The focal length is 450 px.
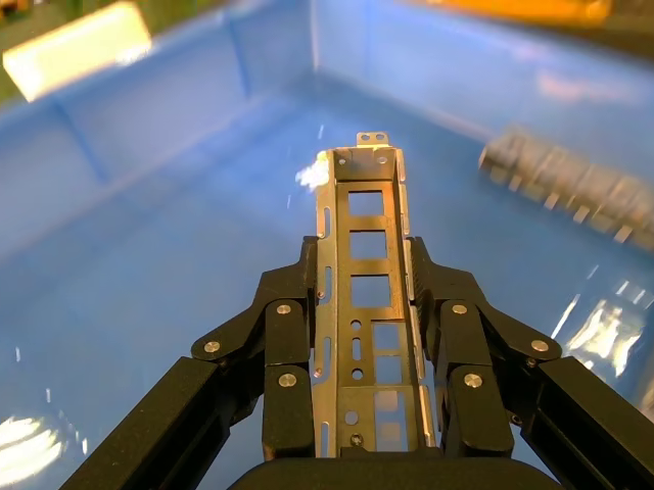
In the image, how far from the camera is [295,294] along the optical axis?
0.128 metres

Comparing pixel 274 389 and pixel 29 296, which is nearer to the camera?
pixel 274 389

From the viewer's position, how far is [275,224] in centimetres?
26.9

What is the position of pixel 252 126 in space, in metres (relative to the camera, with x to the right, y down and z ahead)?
(-0.055, -0.088, 0.332)

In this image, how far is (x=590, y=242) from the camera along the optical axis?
0.806ft

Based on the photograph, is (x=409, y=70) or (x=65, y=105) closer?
(x=65, y=105)

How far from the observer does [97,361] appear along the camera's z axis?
218mm

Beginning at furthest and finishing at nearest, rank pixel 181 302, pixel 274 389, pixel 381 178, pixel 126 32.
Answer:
pixel 126 32 → pixel 181 302 → pixel 381 178 → pixel 274 389

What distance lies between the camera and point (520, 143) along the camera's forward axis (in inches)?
11.15

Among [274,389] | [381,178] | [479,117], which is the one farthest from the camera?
[479,117]

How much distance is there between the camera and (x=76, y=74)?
38.6 centimetres

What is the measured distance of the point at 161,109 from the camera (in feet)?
0.970

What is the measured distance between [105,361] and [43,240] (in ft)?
0.329

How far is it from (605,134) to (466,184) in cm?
8.3

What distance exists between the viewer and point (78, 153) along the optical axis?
267mm

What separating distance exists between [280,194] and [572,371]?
214 mm

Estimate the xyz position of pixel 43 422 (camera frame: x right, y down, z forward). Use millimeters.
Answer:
(-128, 80, 201)

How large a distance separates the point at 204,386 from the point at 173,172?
234 mm

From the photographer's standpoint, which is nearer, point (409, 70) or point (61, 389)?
point (61, 389)

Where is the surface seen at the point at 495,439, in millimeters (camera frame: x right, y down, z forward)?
(31, 36, 81)

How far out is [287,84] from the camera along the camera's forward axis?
366mm

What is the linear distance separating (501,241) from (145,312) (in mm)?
198

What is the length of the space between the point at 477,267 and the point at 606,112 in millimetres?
118
